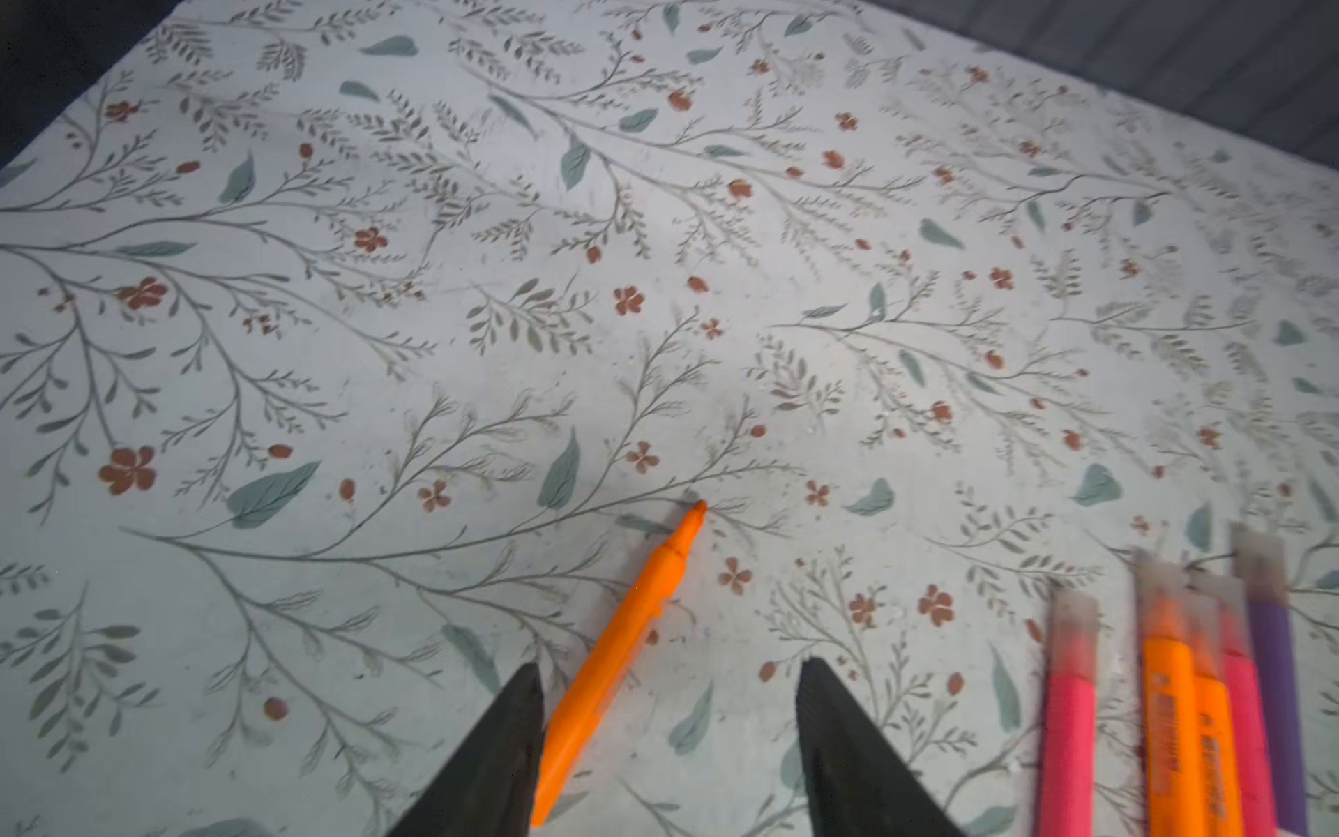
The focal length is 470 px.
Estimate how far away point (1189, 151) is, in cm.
38.3
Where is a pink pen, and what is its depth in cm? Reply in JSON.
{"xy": [1071, 684], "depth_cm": 19.8}
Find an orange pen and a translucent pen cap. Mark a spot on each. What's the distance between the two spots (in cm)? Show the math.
Orange pen: at (1178, 803), depth ≈ 18.6 cm
Translucent pen cap: at (1076, 605), depth ≈ 22.1 cm
Difference in the image plane ≈ 6.1 cm
Depth difference = 22.1 − 18.6 = 3.5 cm
Distance = √(difference in the image plane² + depth difference²) = √(6.1² + 3.5²) = 7.0 cm
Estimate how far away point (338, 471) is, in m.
0.188
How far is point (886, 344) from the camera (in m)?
0.259
